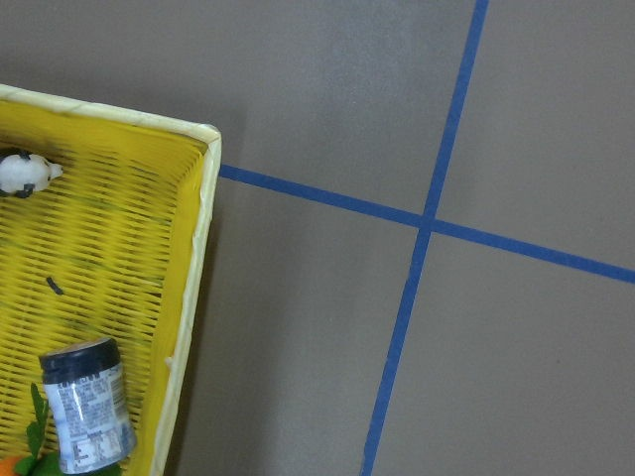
The real-world distance between pixel (x=576, y=415) and pixel (x=439, y=419) is approximately 108 mm.
From pixel (x=147, y=33) to pixel (x=310, y=271) it is 229 mm.
The depth of pixel (x=576, y=415) is 354 mm.
From the lens, pixel (x=442, y=124) is about 363 mm away.
From pixel (x=597, y=434) to pixel (x=442, y=124) it is 270 mm.
The distance from the camera to pixel (x=147, y=33) is 363 mm.
The distance from the camera to pixel (x=597, y=434) comes out to 353 mm.
